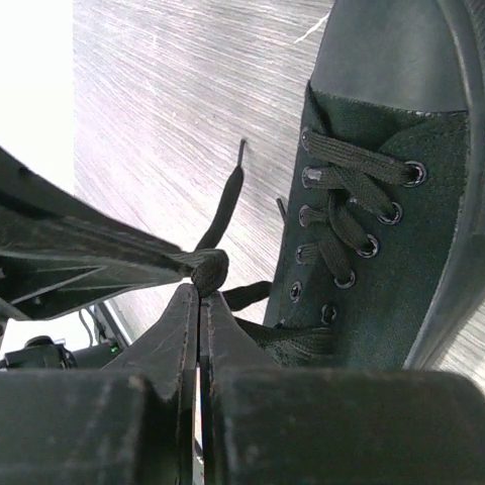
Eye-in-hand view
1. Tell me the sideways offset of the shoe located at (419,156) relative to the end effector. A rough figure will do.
right: 7 centimetres
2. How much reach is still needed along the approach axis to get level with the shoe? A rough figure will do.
3 centimetres
